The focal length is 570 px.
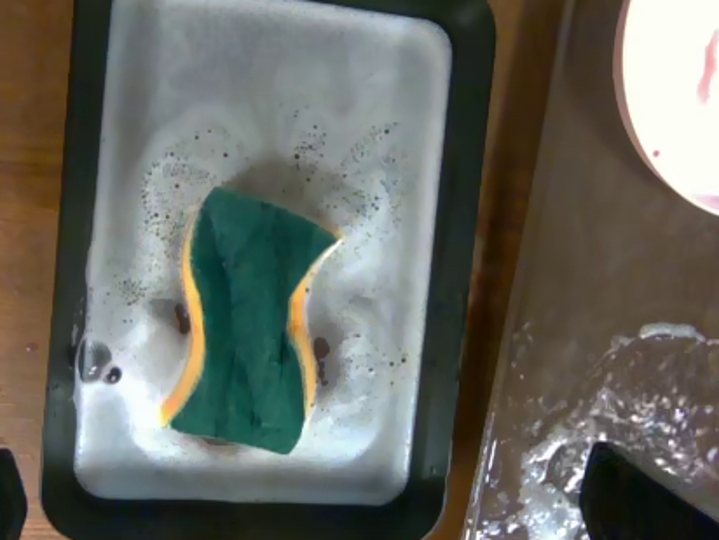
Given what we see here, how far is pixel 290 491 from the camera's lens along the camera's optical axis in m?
0.30

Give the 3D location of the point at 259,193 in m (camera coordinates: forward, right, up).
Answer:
(0.283, -0.051, 0.039)

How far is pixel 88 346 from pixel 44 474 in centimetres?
6.4

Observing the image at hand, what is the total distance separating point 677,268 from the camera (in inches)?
13.75

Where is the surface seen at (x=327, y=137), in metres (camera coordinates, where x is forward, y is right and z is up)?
(0.290, -0.017, 0.068)

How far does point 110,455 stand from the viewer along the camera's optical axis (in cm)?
27.1

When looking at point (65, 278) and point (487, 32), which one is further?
point (487, 32)

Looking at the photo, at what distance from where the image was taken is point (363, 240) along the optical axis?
0.978 feet

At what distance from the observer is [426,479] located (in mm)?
309

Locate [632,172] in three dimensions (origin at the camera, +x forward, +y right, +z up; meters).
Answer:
(0.337, 0.155, 0.056)

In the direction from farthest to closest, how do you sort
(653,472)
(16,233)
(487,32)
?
1. (487,32)
2. (16,233)
3. (653,472)

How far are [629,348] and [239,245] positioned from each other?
23.5 centimetres

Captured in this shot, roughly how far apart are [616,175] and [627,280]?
2.38 inches

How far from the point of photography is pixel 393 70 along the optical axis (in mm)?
298

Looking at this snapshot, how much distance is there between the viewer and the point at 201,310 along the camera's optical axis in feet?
0.83

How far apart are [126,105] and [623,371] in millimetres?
310

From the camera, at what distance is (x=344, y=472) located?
30.3cm

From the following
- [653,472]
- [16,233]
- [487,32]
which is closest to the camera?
[653,472]

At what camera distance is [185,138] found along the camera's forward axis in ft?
0.90

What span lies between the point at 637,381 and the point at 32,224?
0.34 meters

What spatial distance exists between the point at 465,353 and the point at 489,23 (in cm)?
17.5
